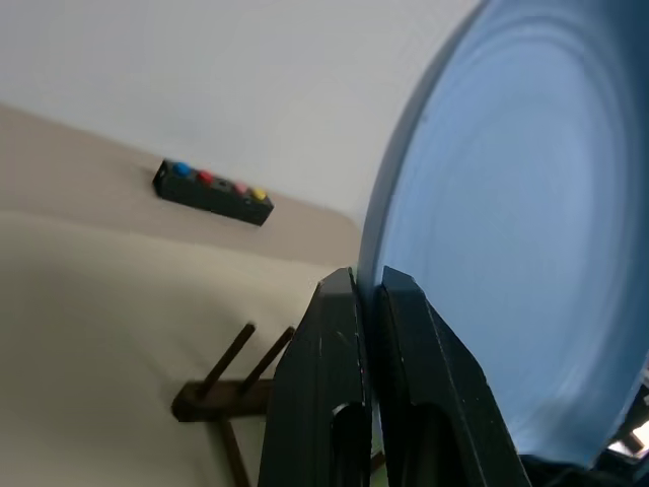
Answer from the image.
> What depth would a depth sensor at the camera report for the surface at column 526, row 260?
6.3 inches
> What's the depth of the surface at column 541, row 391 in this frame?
7.4 inches
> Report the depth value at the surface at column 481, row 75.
4.7 inches
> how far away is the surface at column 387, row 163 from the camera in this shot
3.4 inches
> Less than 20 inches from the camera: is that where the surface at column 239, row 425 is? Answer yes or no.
Yes
